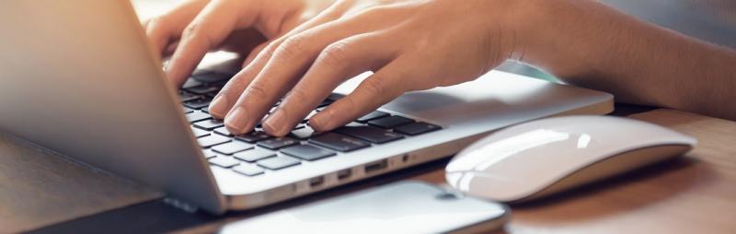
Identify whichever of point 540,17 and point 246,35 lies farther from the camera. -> Between point 246,35 and point 540,17, the one that lies farther from the camera is point 246,35.
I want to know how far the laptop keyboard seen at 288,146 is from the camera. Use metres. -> The laptop keyboard seen at 288,146 sits 0.803 m from the camera.
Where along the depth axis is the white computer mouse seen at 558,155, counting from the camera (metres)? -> Seen from the camera, the white computer mouse seen at 558,155 lies at a depth of 0.735 m.
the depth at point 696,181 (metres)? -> The range from the camera to point 696,181 is 0.759 m.
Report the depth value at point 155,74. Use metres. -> The distance from the camera to point 155,74 comes out to 0.673 m.
